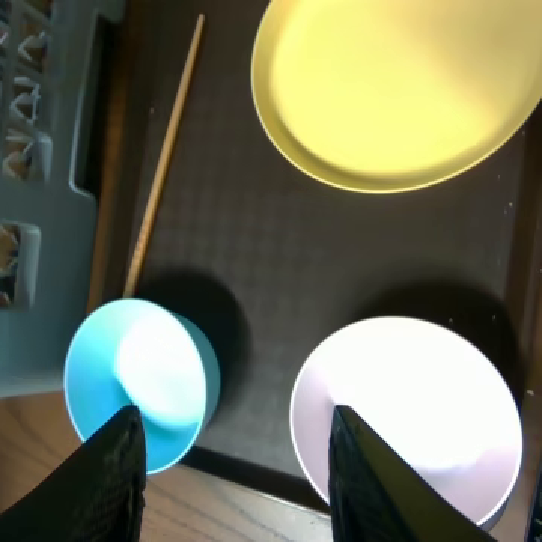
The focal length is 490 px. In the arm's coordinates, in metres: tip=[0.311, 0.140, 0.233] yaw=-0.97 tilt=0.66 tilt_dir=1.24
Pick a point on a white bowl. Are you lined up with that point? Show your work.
White bowl: pixel (393, 368)
Spot straight below the gripper: (386, 357)
Error right in the image: about 0.003 m
Error up in the image: about -0.006 m
Image right, in the arm's axes = (cos(yaw), sin(yaw)) = (cos(-0.97), sin(-0.97)) = (0.565, -0.825)
Image up, in the arm's axes = (-sin(yaw), cos(yaw)) = (0.825, 0.565)
Move = error right * image right + error up * image up = 0.003 * (0.565, -0.825) + (-0.006) * (0.825, 0.565) = (-0.003, -0.006) m
Goal = tip + move = (0.311, 0.140) + (-0.003, -0.006) = (0.308, 0.134) m
Length of the move = sqrt((-0.003)^2 + (-0.006)^2) = 0.007 m
Lined up (within 0.02 m)? 0.007 < 0.02, so yes
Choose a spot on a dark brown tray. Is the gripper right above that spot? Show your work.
Dark brown tray: pixel (286, 256)
Spot straight below the gripper: (386, 357)
Error right in the image: about -0.069 m
Error up in the image: about 0.066 m
Image right, in the arm's axes = (cos(yaw), sin(yaw)) = (cos(-0.97), sin(-0.97)) = (0.565, -0.825)
Image up, in the arm's axes = (-sin(yaw), cos(yaw)) = (0.825, 0.565)
Move = error right * image right + error up * image up = -0.069 * (0.565, -0.825) + 0.066 * (0.825, 0.565) = (0.015, 0.094) m
Goal = tip + move = (0.311, 0.140) + (0.015, 0.094) = (0.326, 0.234) m
Length of the move = sqrt(0.015^2 + 0.094^2) = 0.095 m
Lined up (within 0.02 m)? 0.095 >= 0.02, so no
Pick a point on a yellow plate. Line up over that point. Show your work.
Yellow plate: pixel (401, 83)
Spot straight below the gripper: (386, 357)
Error right in the image: about 0.011 m
Error up in the image: about 0.175 m
Image right, in the arm's axes = (cos(yaw), sin(yaw)) = (cos(-0.97), sin(-0.97)) = (0.565, -0.825)
Image up, in the arm's axes = (-sin(yaw), cos(yaw)) = (0.825, 0.565)
Move = error right * image right + error up * image up = 0.011 * (0.565, -0.825) + 0.175 * (0.825, 0.565) = (0.151, 0.090) m
Goal = tip + move = (0.311, 0.140) + (0.151, 0.090) = (0.462, 0.230) m
Length of the move = sqrt(0.151^2 + 0.090^2) = 0.176 m
Lined up before the move (within 0.02 m)? 0.176 >= 0.02, so no
